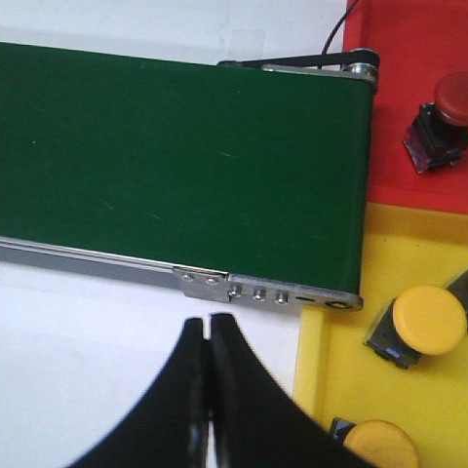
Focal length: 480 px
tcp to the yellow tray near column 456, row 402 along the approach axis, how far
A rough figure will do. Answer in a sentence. The approach depth from the fingertips to the yellow tray near column 456, row 402 is about 16cm.
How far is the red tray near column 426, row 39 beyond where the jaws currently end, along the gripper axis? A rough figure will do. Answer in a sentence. Moving straight along its axis, the tool tip reaches the level of the red tray near column 426, row 39 after 35cm.
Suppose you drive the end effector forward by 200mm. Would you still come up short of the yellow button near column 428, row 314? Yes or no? no
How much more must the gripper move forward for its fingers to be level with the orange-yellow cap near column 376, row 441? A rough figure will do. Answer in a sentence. In the pointing direction, the distance still to close between the jaws and the orange-yellow cap near column 376, row 441 is 9cm.
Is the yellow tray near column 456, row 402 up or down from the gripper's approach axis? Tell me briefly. It's down.
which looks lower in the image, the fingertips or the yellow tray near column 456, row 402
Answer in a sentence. In the image, the yellow tray near column 456, row 402 appears lower than the fingertips.
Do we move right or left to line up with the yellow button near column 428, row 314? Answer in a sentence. Relative to the end effector, the yellow button near column 428, row 314 falls on the right.
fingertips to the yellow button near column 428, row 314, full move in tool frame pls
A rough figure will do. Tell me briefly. The gripper should go 12cm right, 7cm down and 13cm forward.
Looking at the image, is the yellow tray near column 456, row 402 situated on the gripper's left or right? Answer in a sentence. In this image, the yellow tray near column 456, row 402 sits on the gripper's right.
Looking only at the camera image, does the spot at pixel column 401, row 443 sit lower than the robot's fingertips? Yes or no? Yes.
